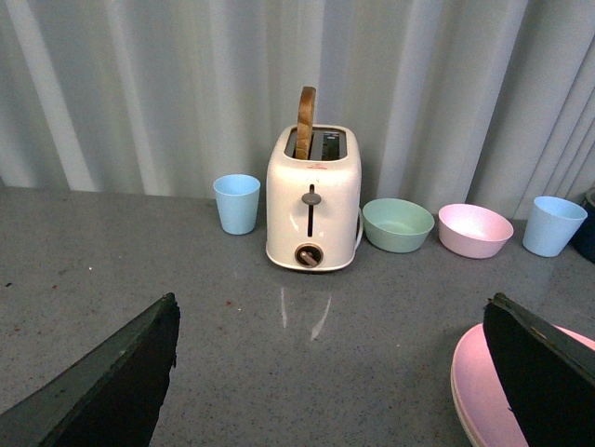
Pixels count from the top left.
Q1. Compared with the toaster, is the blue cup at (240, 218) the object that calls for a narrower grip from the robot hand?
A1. yes

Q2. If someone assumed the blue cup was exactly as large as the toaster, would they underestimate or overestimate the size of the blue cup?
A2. overestimate

